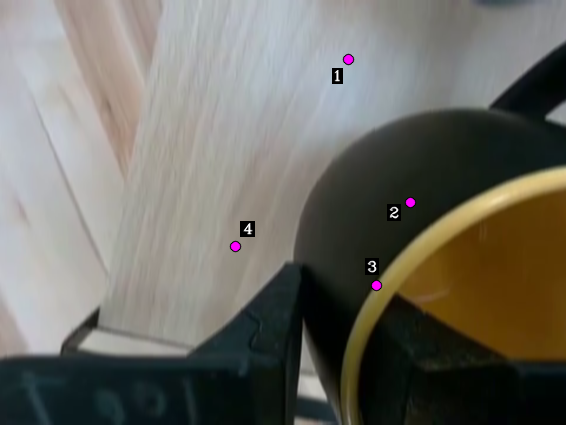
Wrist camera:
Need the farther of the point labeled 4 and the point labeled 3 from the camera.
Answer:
point labeled 4
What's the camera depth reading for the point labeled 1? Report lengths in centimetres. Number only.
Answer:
15.7
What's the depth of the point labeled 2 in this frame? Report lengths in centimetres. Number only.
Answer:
7.2
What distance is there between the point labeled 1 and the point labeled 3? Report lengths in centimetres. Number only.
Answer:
11.6
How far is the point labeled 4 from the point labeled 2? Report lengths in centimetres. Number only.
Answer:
10.1
